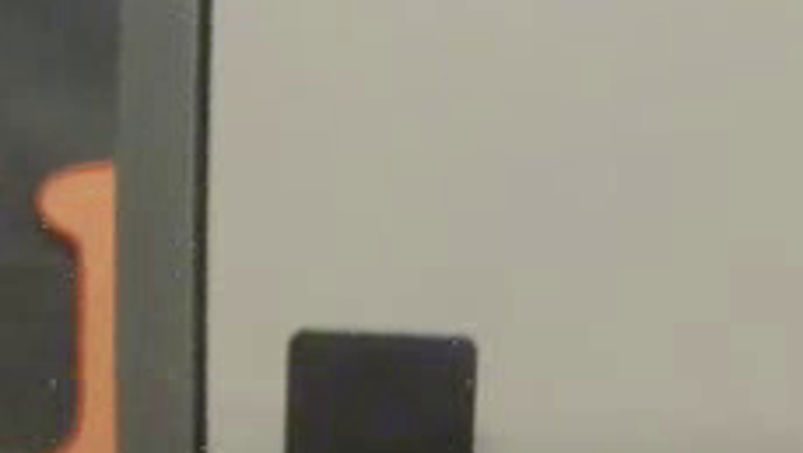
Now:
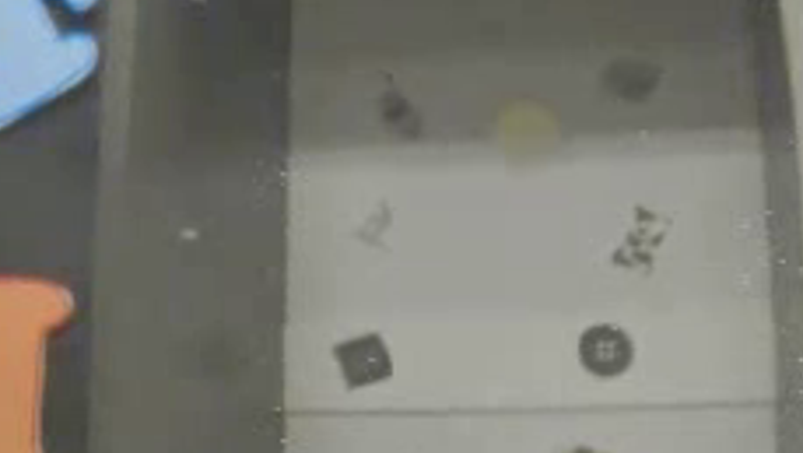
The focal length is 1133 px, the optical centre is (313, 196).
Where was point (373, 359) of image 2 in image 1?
hidden
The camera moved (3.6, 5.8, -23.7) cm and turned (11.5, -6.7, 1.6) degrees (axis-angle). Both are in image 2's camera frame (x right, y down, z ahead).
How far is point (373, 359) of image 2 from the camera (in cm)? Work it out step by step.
Match in image 1: hidden, so can't triangulate
Depth ~ 79.8 cm
